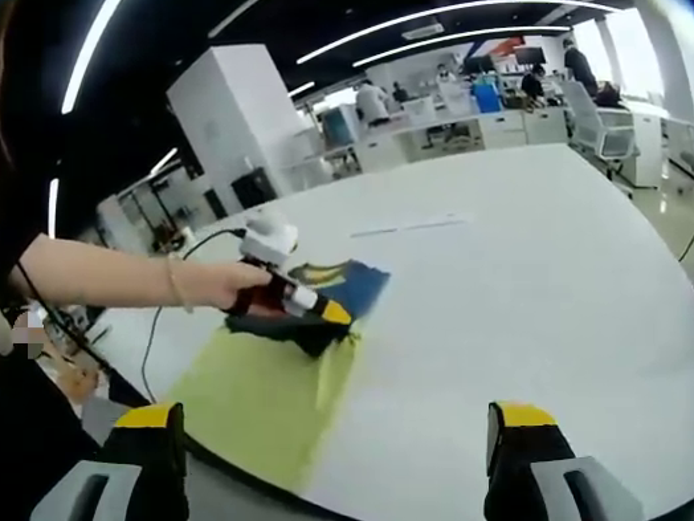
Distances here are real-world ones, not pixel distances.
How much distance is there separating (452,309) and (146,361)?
0.748 metres

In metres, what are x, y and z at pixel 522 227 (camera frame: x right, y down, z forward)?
(0.347, -0.072, 0.477)

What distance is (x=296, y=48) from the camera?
4.025 meters

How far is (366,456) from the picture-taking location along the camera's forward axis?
0.242 meters

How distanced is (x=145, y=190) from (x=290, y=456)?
6.867m

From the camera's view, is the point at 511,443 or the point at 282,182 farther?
the point at 282,182

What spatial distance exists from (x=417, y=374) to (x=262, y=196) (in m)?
2.908

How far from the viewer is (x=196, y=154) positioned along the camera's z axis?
124.05 inches

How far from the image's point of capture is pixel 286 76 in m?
4.929

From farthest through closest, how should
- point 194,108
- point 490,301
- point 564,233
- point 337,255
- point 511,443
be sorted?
point 194,108
point 337,255
point 564,233
point 490,301
point 511,443

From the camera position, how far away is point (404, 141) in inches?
103.96

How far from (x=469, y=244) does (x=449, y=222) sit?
11.6cm

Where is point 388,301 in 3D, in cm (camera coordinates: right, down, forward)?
(6.8, 6.7, 45.3)

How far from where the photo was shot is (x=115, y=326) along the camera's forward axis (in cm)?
94.6

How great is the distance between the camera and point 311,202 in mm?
1179

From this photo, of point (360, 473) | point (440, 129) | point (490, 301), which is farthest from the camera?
point (440, 129)

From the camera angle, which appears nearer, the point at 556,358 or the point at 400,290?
the point at 556,358

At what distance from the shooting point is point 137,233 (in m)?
4.959

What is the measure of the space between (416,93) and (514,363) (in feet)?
22.824

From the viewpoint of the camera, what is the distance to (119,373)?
58.5cm

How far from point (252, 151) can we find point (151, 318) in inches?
100.52

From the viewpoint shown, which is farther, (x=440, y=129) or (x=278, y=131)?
(x=440, y=129)

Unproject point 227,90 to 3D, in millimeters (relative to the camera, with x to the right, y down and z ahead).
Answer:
(-1297, -1929, 2515)
